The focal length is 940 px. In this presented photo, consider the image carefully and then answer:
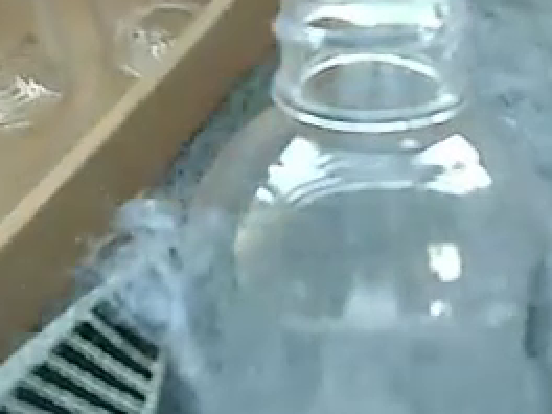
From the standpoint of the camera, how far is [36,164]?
280mm

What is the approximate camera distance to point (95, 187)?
24.5cm

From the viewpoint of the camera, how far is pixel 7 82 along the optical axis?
0.30 metres

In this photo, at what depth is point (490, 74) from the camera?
284 millimetres

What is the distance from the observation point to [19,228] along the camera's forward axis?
0.23 meters

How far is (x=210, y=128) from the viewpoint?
28.0 centimetres

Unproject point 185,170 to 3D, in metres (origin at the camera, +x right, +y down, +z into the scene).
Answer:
(-0.026, -0.011, 0.273)

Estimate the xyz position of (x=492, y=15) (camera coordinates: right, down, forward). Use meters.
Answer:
(0.070, -0.061, 0.297)

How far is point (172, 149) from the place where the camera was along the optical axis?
27.0cm

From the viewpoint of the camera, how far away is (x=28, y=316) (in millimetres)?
246

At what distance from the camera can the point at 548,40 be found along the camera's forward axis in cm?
28.9
